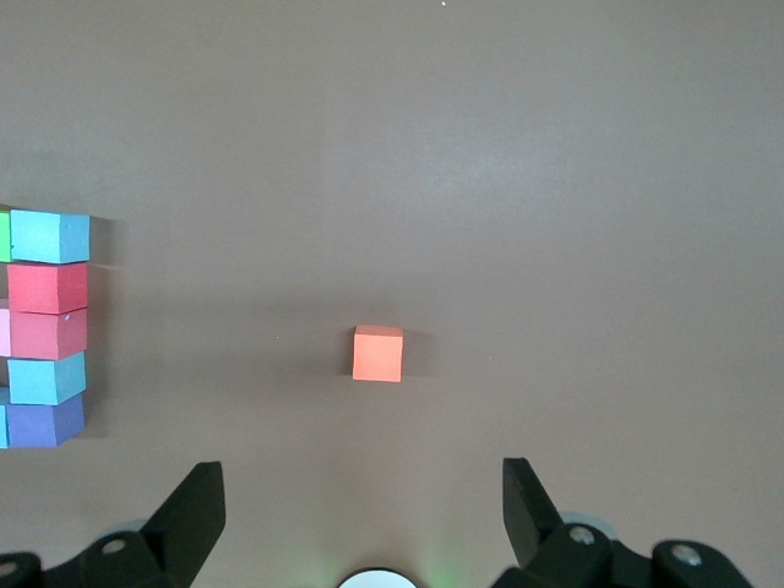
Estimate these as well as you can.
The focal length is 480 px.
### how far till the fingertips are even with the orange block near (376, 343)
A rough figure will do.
44 centimetres

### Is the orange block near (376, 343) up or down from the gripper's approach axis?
down

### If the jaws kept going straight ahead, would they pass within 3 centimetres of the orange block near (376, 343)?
no

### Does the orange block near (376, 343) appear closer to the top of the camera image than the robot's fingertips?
yes

